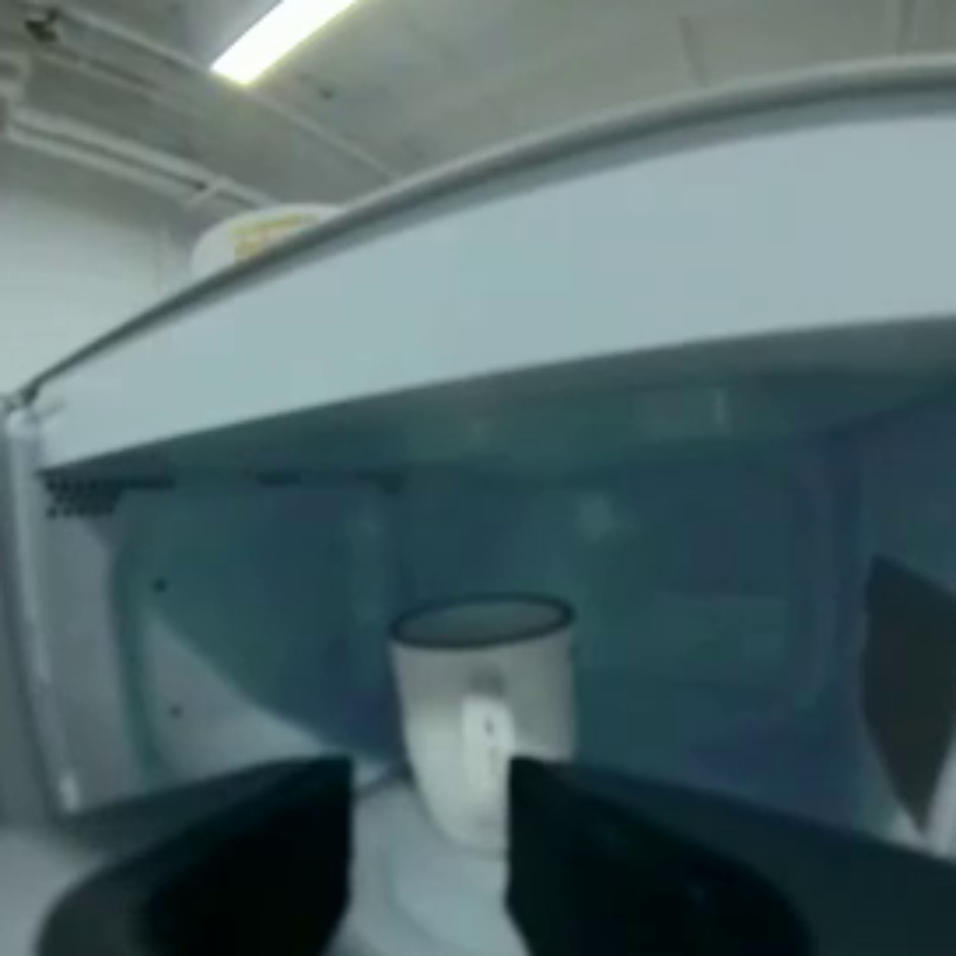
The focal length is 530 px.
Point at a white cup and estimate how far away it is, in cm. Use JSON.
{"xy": [485, 667], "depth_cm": 17.3}
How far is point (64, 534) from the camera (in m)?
0.181
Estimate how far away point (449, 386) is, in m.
0.088
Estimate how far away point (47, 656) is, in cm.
17.5
